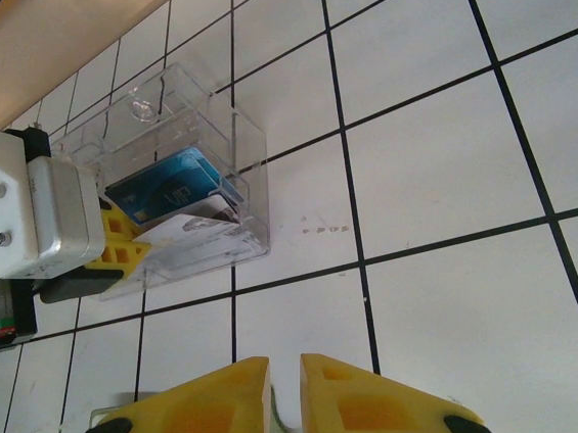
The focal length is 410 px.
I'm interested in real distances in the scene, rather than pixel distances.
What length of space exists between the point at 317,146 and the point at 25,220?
0.645 ft

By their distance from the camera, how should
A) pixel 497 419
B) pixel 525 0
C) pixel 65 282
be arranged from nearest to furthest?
1. pixel 497 419
2. pixel 65 282
3. pixel 525 0

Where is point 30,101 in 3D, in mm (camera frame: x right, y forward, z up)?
(-440, 672, 196)

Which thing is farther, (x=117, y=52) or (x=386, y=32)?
(x=117, y=52)

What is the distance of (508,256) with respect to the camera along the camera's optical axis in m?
0.204

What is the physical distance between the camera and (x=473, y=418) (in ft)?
0.206

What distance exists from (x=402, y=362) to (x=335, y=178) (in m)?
0.125

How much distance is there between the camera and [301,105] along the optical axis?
0.318m

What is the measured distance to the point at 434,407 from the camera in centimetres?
6.5

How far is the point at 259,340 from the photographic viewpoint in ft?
0.871

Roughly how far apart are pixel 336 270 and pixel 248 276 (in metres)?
0.069

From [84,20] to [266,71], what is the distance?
372mm

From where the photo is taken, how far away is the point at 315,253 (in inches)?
10.44

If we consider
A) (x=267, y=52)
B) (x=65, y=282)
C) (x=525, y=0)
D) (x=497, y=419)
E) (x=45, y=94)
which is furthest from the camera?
(x=45, y=94)

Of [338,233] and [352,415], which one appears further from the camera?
[338,233]

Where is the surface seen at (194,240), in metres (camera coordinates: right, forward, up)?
(-0.065, 0.278, -0.017)

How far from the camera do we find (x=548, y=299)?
18.9cm

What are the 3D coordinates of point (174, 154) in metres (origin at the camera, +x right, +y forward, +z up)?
(-0.074, 0.258, 0.040)

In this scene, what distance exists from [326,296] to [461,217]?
0.297ft

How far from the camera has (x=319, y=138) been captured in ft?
0.976

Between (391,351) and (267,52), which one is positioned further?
(267,52)

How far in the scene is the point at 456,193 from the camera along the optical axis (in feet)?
0.752

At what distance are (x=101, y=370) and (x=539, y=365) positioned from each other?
1.067 feet
